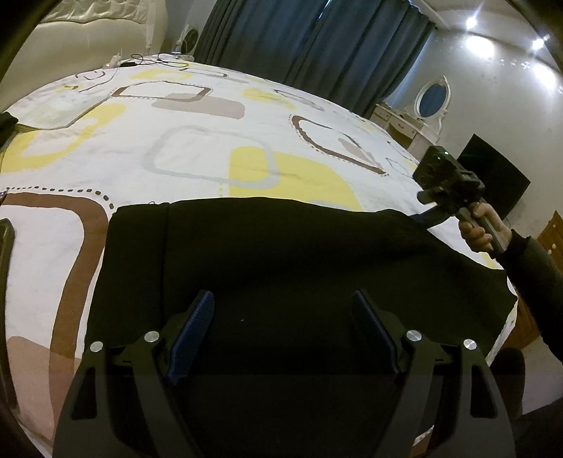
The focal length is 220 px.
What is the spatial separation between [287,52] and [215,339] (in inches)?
124.60

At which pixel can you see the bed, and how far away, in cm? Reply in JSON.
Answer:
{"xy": [197, 141], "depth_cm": 25.7}

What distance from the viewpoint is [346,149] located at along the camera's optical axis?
1.640 feet

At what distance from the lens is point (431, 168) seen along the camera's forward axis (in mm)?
295

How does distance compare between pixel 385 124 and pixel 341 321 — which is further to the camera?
pixel 385 124

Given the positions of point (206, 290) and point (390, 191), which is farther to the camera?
point (390, 191)

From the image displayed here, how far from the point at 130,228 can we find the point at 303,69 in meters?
3.161

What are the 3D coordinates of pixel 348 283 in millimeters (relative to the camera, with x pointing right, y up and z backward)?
(49, -37, -156)

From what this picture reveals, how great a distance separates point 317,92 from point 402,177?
2733mm

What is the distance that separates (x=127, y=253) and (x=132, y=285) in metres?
0.020

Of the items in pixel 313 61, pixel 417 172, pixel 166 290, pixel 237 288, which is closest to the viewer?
pixel 166 290

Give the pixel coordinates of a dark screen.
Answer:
(500, 176)

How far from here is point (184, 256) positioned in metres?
0.116

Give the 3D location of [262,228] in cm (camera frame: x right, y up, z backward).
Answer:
(-1.4, 0.5, -14.6)

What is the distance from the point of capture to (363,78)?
2433mm

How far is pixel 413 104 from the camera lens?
7.779ft

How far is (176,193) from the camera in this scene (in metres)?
0.175

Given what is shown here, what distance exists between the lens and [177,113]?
1.012 feet

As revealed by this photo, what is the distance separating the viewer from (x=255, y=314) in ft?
0.384
